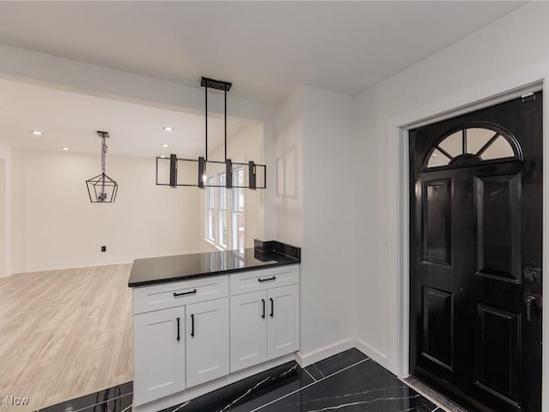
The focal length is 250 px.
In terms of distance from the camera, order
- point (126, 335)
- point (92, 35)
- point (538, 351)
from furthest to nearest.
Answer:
1. point (126, 335)
2. point (92, 35)
3. point (538, 351)

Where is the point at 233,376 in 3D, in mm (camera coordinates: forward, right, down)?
(2105, -335, 1415)

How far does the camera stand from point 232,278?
6.83ft

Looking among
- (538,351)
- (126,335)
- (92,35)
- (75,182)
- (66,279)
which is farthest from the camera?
(75,182)

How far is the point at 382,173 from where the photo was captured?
2255 millimetres

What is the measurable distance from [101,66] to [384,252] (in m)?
2.85

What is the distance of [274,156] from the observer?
280 centimetres

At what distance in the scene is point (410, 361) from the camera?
210cm

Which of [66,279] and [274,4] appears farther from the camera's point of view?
[66,279]

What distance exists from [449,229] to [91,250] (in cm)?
722

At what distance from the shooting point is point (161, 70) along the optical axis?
214cm

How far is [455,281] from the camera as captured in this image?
1.79 metres

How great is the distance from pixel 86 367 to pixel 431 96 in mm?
3694

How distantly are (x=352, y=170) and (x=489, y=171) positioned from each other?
1.15 metres

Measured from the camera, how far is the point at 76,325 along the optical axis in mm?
3130

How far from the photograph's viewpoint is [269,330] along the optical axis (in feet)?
7.26

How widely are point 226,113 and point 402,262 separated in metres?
2.18

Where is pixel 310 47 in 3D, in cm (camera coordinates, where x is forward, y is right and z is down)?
(180, 26, -113)

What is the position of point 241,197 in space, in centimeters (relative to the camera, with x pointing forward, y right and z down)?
(416, -54, -13)

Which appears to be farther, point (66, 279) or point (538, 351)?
point (66, 279)

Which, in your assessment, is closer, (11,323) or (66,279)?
(11,323)

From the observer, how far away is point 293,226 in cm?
247

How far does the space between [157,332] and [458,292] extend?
2.17 m
